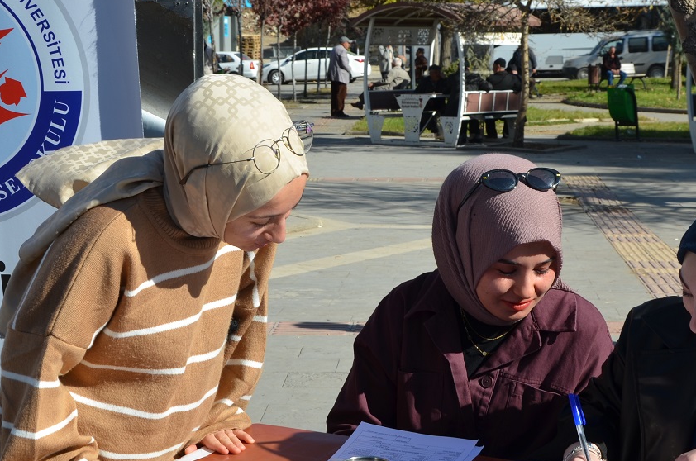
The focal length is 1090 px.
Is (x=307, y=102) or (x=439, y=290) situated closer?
(x=439, y=290)

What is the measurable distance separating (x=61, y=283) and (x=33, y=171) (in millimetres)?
502

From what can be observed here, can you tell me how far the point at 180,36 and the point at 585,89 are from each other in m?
31.7

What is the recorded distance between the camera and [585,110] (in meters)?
27.6

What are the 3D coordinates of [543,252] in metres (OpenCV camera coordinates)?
(0.49, 0.05, 2.72)

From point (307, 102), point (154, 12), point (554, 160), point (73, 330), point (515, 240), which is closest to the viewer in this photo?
point (73, 330)

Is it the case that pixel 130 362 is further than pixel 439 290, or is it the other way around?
pixel 439 290

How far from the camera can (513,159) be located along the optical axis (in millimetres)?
2903

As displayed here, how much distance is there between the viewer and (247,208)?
2264 mm

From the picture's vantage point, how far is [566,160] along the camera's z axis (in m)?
17.2

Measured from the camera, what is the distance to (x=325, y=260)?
9.35 metres

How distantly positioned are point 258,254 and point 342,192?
426 inches

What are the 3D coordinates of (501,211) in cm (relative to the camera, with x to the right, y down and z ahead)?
(38, -5, 269)

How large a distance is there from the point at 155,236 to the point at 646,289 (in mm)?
6435

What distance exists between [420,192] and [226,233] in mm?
11313

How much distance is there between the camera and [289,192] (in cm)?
230

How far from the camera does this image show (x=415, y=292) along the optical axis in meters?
2.98

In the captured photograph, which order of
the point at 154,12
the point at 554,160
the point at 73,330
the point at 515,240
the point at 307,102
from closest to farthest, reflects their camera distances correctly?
the point at 73,330 < the point at 515,240 < the point at 154,12 < the point at 554,160 < the point at 307,102

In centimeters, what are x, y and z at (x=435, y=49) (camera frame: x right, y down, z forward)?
(213, -440, 2654)

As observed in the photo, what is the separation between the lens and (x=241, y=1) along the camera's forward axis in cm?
3392

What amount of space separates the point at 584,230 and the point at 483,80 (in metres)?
11.0

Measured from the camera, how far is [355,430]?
2.78m
